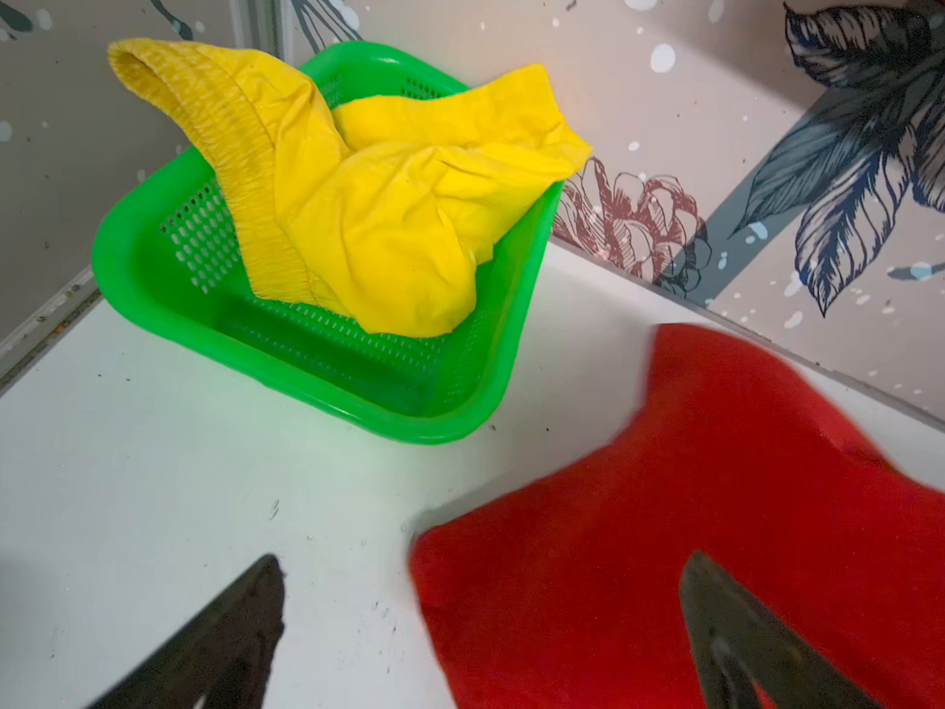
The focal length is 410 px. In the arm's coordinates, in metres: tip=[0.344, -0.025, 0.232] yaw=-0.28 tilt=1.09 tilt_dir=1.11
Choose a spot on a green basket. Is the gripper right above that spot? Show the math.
Green basket: pixel (420, 391)
Going straight down, the gripper lands at: (370, 614)
Offset right in the image ≈ 0.021 m
Offset up in the image ≈ 0.153 m
Image right, in the arm's axes = (cos(yaw), sin(yaw)) = (cos(-0.28), sin(-0.28)) = (0.961, -0.276)
Image up, in the arm's axes = (-sin(yaw), cos(yaw)) = (0.276, 0.961)
Move = offset right × image right + offset up × image up = 0.021 × (0.961, -0.276) + 0.153 × (0.276, 0.961) = (0.062, 0.141) m
New position = tip + move = (0.344, -0.025) + (0.062, 0.141) = (0.406, 0.116) m
Distance to move = √(0.062² + 0.141²) = 0.154 m
Lined up (within 0.02 m)? 0.154 ≥ 0.02, so no
